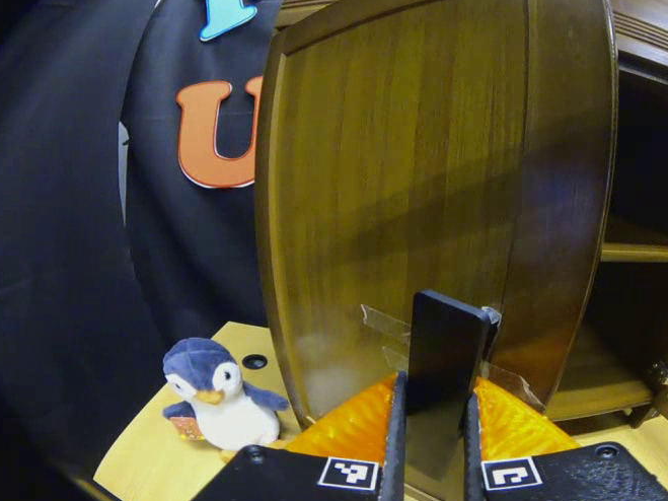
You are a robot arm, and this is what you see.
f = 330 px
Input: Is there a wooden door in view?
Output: Yes, there is a wooden door in view.
Input: Tell me the distance from the camera to the toy penguin at pixel (218, 394). Answer in a sentence.
Output: The estimated depth of the toy penguin at pixel (218, 394) from the camera is 33.3 centimeters.
Input: Does the gap between the lens and pixel (518, 296) exceed 7 centimeters? True or false?
Output: True
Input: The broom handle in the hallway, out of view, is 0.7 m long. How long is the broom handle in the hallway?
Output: 0.7 m
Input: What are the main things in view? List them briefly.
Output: Plush penguin, wooden cabinet door, black flat object, gripper fingers, dark cloth, cutout letters, clear tape
Input: What's the distance from my viewpoint to pixel (565, 122)? Answer in a sentence.
Output: The estimated depth of pixel (565, 122) from the camera is 8.2 centimeters.
Input: depth of pixel (235, 436)
Tell me briefly.
Output: The distance from the camera to pixel (235, 436) is 35.9 centimeters.
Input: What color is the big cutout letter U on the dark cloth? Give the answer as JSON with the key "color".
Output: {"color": "orange"}
